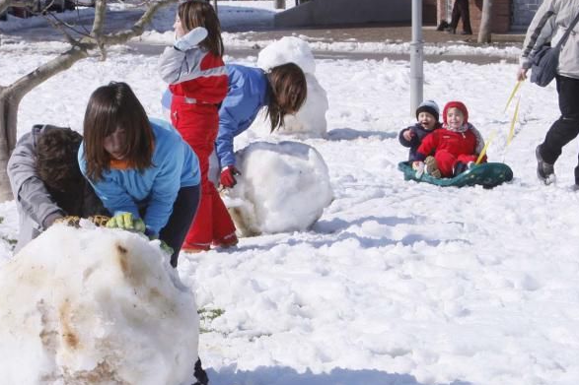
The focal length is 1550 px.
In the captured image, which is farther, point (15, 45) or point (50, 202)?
point (15, 45)

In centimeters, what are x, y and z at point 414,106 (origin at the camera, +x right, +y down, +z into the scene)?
(124, -85, 1541)

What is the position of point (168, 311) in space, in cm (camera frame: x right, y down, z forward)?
(-42, 42, 538)

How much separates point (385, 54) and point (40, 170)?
19784mm

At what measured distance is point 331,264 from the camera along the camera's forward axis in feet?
27.6

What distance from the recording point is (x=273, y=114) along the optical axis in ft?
31.0

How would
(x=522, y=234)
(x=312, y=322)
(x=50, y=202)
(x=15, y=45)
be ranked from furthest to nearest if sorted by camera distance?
(x=15, y=45)
(x=522, y=234)
(x=312, y=322)
(x=50, y=202)

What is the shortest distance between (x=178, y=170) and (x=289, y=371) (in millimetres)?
937

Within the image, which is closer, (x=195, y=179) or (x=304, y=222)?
(x=195, y=179)

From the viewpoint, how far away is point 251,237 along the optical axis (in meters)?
9.26

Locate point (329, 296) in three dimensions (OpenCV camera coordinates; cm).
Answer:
(20, 51, 755)

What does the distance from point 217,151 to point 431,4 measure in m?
24.0

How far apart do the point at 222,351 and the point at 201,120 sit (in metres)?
2.35

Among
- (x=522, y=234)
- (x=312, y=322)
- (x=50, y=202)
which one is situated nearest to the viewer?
(x=50, y=202)

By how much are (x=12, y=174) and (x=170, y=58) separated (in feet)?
8.57

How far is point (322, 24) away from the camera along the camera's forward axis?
34137mm

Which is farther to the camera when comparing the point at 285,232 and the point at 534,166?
the point at 534,166

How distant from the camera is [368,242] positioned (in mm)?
8925

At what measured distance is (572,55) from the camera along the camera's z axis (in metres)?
10.2

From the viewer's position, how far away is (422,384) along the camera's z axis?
239 inches

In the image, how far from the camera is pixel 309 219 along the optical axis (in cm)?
932

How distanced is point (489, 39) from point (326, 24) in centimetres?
672

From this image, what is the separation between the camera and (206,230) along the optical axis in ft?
28.8
